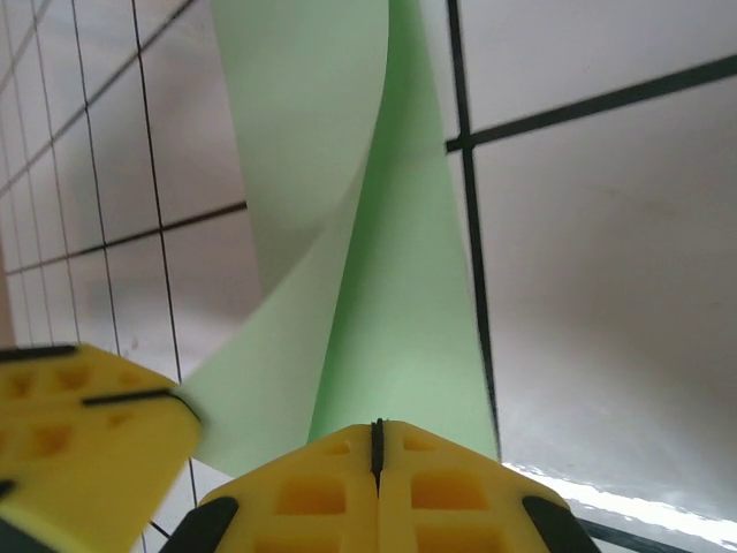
The distance between the camera and the point at (x=297, y=57) comes out to 16.5 cm.
The depth at the point at (x=215, y=502) is 6.3 cm.
The image puts the point at (x=179, y=133) at a depth of 23.2 cm.
Depth comparison of the point at (x=570, y=198) and the point at (x=103, y=262): the farther is the point at (x=103, y=262).
